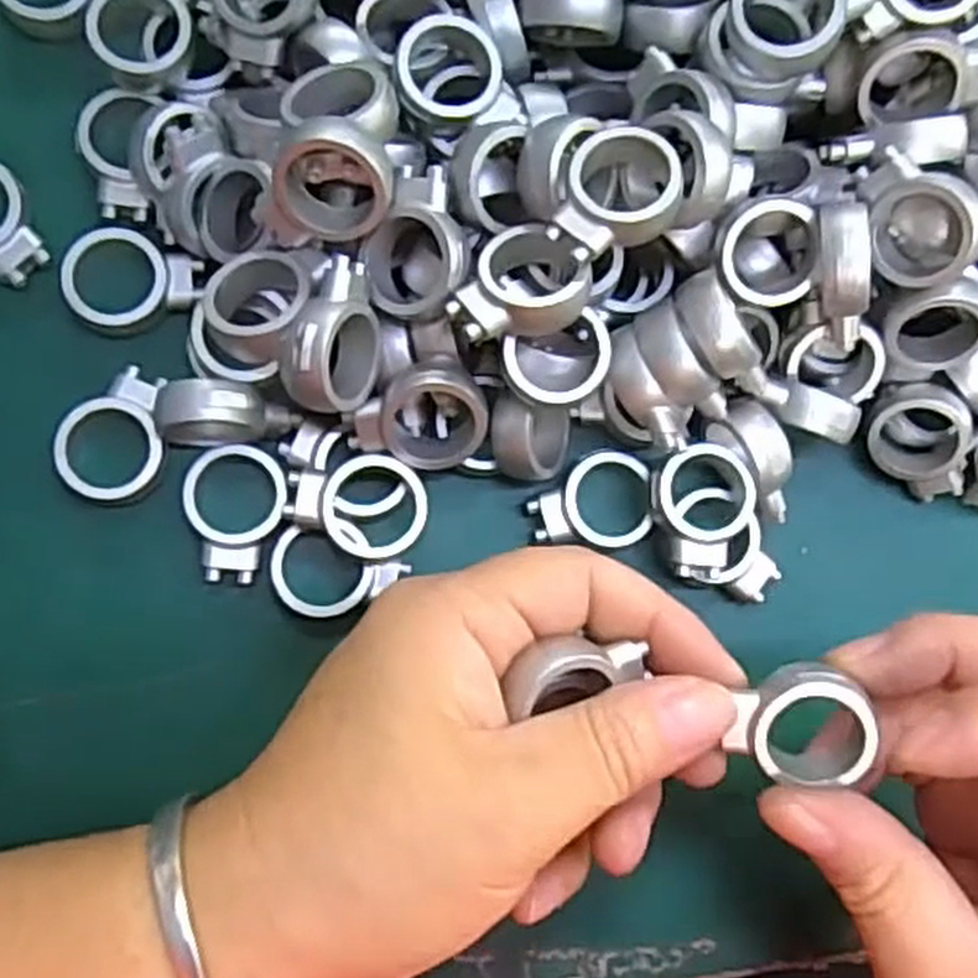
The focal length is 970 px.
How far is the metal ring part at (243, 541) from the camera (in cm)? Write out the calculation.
Edge pixels: (240, 444), (240, 584)
True size ≈ 3.5 cm
Size in the image = 584 - 444 = 140 px
Depth = focal length * true size / size in the image = 970 * 3.5 / 140 = 24.2 cm
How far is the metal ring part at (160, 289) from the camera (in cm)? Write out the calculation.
Edge pixels: (59, 265), (203, 265)
True size ≈ 3.7 cm
Size in the image = 203 - 59 = 144 px
Depth = focal length * true size / size in the image = 970 * 3.7 / 144 = 24.9 cm
